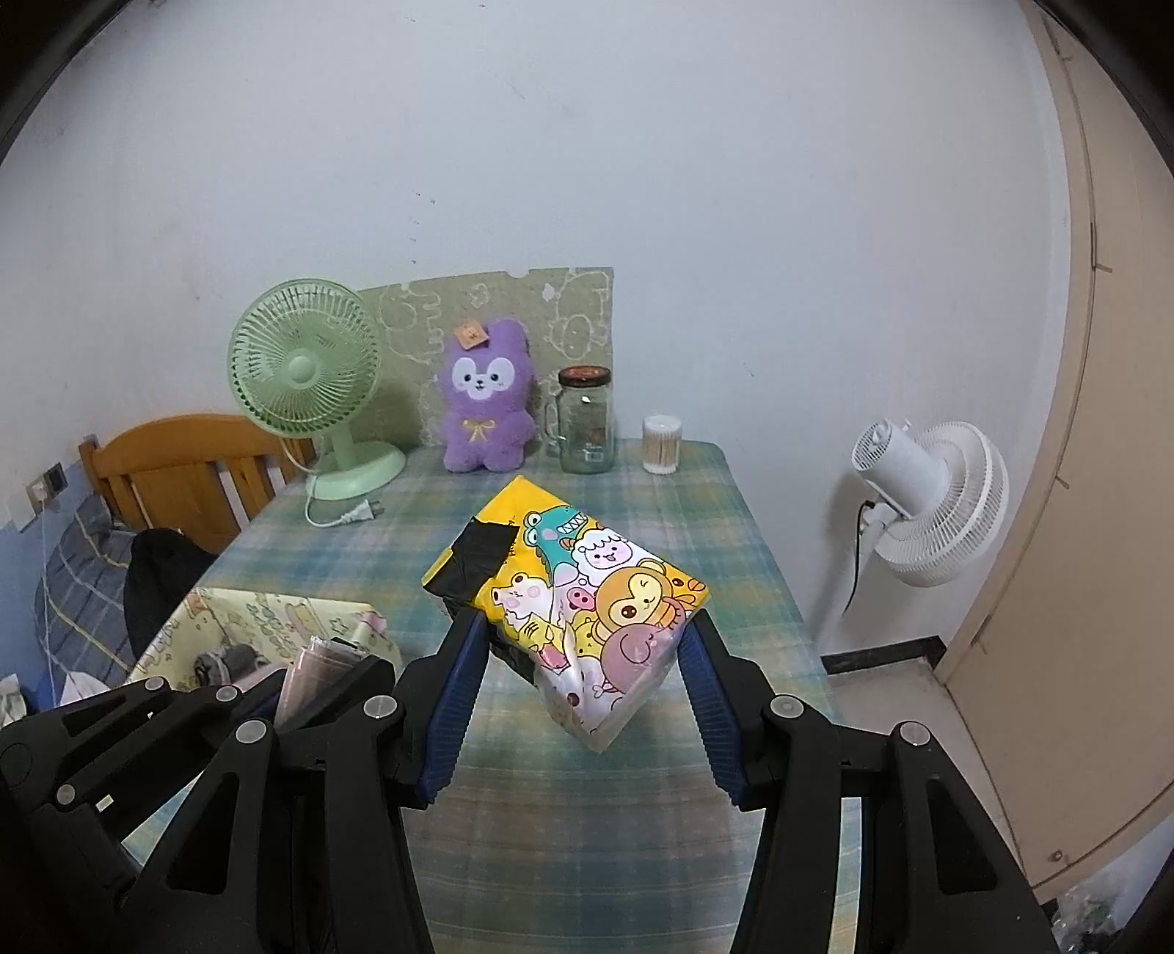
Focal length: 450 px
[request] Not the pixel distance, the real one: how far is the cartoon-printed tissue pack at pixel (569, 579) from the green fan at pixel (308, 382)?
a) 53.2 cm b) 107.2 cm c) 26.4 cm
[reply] a
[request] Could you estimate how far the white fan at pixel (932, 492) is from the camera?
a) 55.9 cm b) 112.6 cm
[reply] a
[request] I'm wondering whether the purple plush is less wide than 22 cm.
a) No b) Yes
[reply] b
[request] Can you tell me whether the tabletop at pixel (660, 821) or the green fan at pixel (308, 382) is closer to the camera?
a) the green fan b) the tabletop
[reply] b
